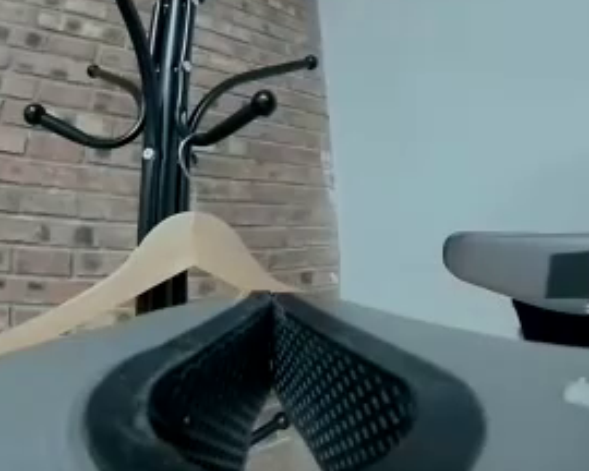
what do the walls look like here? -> one wall has a brownish brick pattern and the other is a plain pale blue-grey.
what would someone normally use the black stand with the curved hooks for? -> it's normally used for hanging up coats, hats and bags.
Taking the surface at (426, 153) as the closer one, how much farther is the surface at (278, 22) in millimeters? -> 134 millimeters
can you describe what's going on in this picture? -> a black coat stand with curved, ball-tipped hooks stands against a brick-patterned wall, with a light wooden hanger in front of it. the gripper's dark, textured fingers stick up at the bottom of the view. over on the right there's a plain pale wall and a rounded grey object with a dark part underneath.
